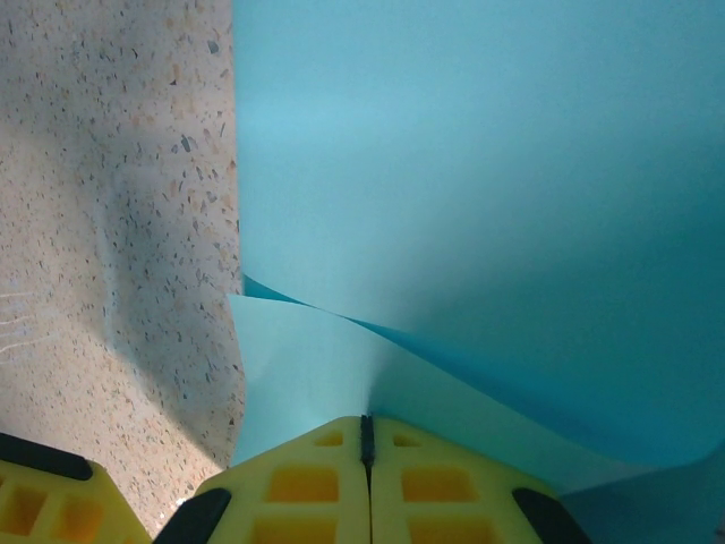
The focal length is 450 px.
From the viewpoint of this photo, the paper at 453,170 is 7 cm away.
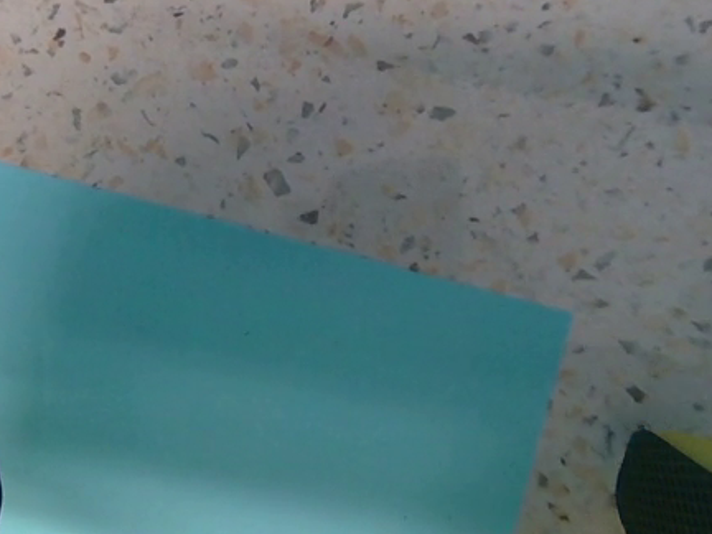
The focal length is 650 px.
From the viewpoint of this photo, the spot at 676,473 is 9 cm away.
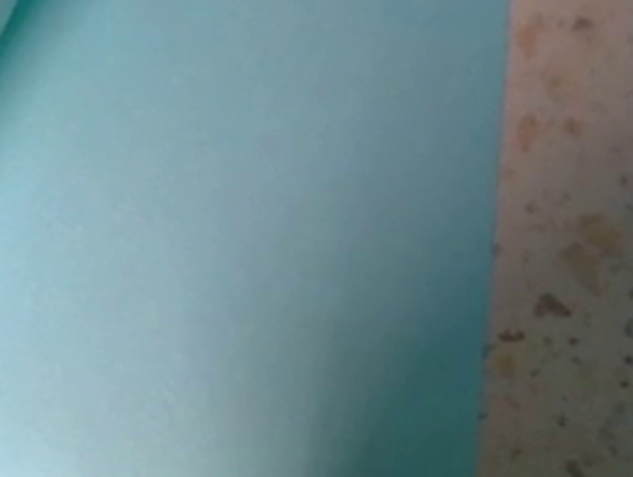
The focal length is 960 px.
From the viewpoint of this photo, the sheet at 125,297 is 9 cm away.
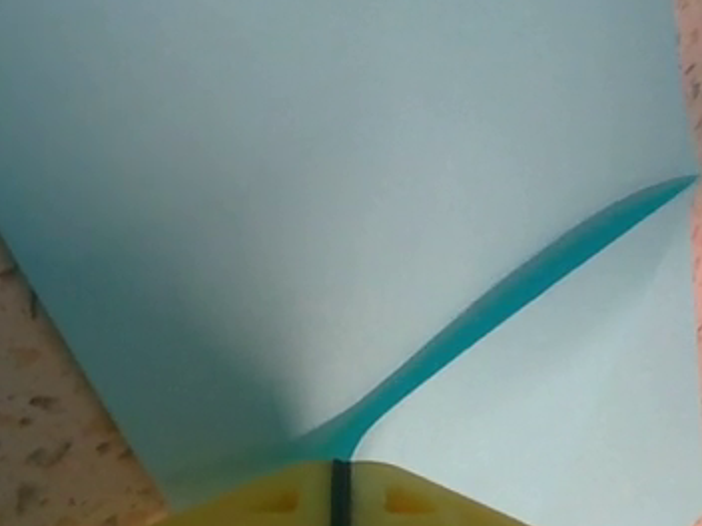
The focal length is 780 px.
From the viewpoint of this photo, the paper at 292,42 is 8 cm away.
